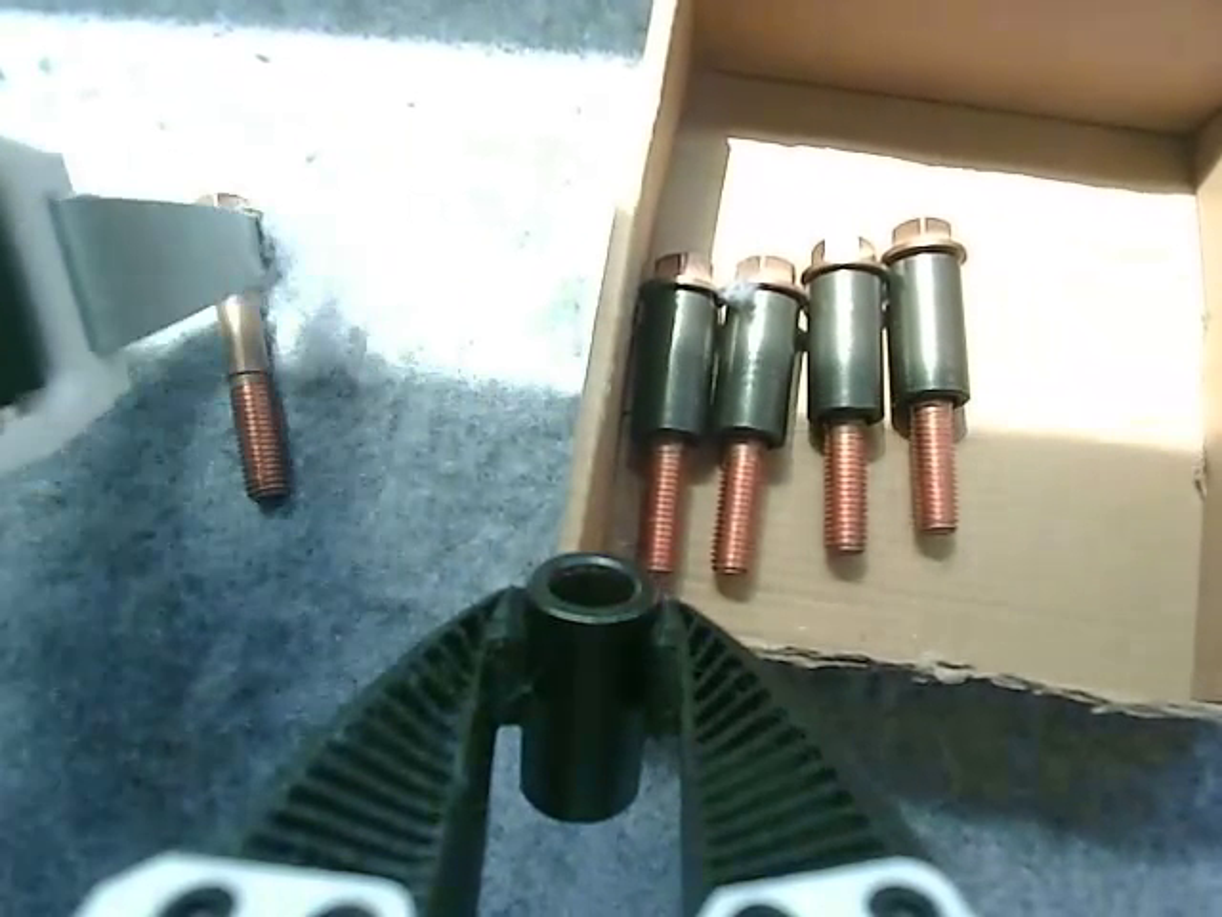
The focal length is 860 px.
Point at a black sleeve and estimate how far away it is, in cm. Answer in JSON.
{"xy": [577, 698], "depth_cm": 12.1}
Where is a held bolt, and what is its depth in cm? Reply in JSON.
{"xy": [245, 365], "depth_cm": 20.1}
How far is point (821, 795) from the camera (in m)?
0.09
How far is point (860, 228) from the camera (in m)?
0.22
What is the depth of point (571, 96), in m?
0.23
